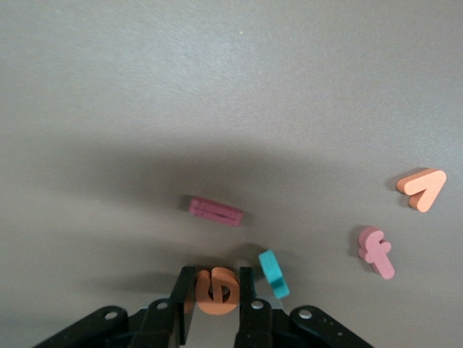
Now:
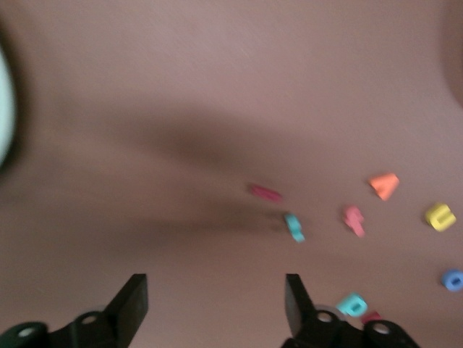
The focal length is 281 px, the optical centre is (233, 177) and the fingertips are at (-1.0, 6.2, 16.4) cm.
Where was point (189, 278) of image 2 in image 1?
out of view
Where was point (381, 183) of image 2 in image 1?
[417, 186]
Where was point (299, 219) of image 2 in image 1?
[281, 260]
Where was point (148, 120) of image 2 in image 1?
out of view
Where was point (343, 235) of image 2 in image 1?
[359, 280]
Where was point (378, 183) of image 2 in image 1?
[412, 187]
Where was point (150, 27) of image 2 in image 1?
out of view
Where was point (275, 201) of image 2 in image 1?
[235, 225]
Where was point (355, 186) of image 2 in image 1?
[374, 195]
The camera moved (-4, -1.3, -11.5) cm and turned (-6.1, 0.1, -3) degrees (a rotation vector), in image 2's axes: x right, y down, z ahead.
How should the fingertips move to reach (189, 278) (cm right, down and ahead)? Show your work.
In image 1: out of view, so can't triangulate
Depth by eye: about 28.8 cm
Right of the camera = (x - centre x) * depth / focal length = (189 - 233) * 28.8 / 281 = -4.5 cm
Down from the camera = (y - centre y) * depth / focal length = (278 - 177) * 28.8 / 281 = 10.4 cm
Offset = (right, down, depth) - fingertips = (-4.5, 10.4, 28.8) - (-1.0, 6.2, 16.4) = (-3.5, 4.2, 12.4) cm
Would closing now pinch that exact spot? no
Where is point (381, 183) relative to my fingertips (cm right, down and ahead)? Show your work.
In image 1: (417, 186)
Lens distortion: small
Corrected for the turn = (417, 186) rotated by (6.1, -0.1, 3) degrees = (416, 166)
Shift in x = 416 - 381 = 35 px
Pixels from centre = 416 - 233 = 183 px
Depth = (focal length * move right - pixels from centre * move ahead) / shift = (281 * (-4) - 183 * (-11.5)) / 35 = (-1124 - (-2104.5)) / 35 = 980.5 / 35 = 28.0 cm
Right of the camera: about 14.9 cm
Down from the camera: about 0.6 cm
Offset = (right, down, depth) - fingertips = (14.9, 0.6, 28.0) - (-1.0, 6.2, 16.4) = (15.9, -5.6, 11.6) cm
Would closing now pinch that exact spot? no
